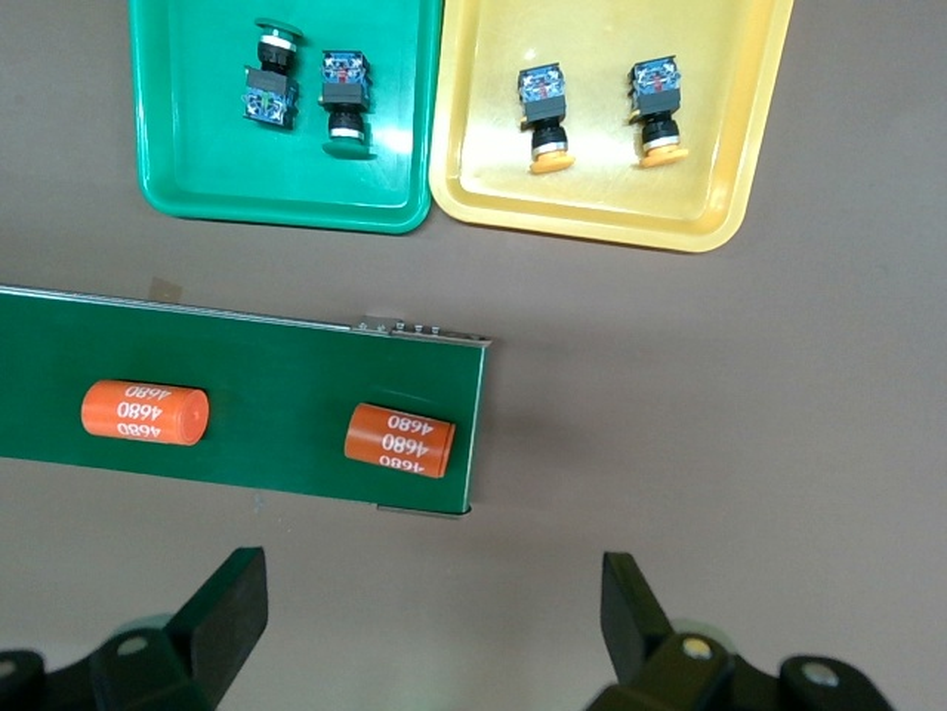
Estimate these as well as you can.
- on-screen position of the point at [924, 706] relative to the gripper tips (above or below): below
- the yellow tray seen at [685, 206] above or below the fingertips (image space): above
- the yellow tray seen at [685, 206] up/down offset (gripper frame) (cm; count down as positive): -15
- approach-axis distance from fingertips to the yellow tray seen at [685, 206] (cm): 35
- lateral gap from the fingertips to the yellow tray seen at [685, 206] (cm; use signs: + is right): 20
